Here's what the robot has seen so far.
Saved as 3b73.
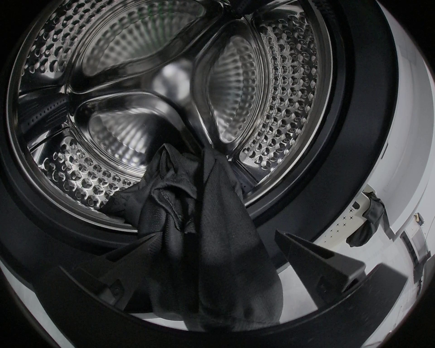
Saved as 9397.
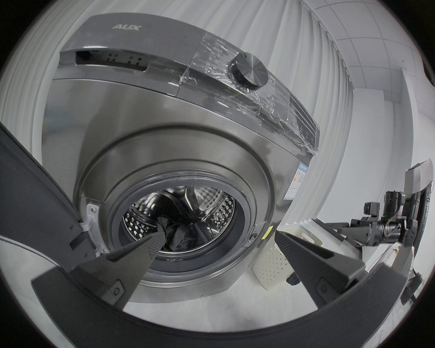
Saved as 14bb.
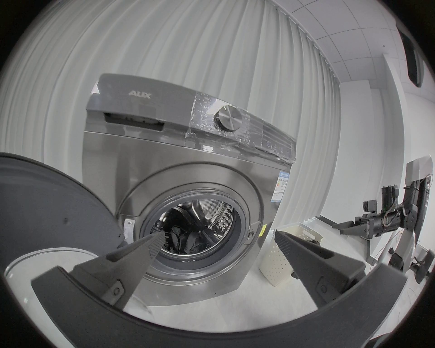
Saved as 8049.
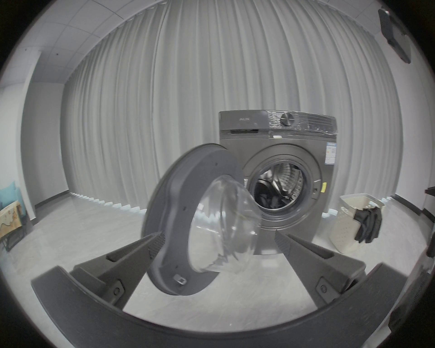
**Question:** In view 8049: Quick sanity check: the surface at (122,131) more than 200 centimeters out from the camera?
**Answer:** no

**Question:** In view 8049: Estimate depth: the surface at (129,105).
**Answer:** 91.7 centimeters

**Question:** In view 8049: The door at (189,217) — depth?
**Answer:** 21.3 centimeters

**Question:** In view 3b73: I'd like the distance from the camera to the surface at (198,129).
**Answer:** 28.0 centimeters

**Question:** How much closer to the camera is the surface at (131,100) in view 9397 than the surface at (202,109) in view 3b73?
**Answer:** 14.9 centimeters

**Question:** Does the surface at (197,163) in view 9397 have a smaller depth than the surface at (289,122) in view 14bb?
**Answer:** yes

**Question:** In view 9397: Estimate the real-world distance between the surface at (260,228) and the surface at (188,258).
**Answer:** 25.4 centimeters

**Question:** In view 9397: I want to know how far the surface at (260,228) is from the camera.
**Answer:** 31.8 centimeters

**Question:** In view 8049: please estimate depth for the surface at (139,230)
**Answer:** 91.9 centimeters

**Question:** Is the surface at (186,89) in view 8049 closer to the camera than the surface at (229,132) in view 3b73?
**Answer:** no

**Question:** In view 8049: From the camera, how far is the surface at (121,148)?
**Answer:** 105.2 centimeters

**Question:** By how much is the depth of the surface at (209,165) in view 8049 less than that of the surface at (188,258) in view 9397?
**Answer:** 7.2 centimeters

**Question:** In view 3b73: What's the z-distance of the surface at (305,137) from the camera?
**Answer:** 12.4 centimeters

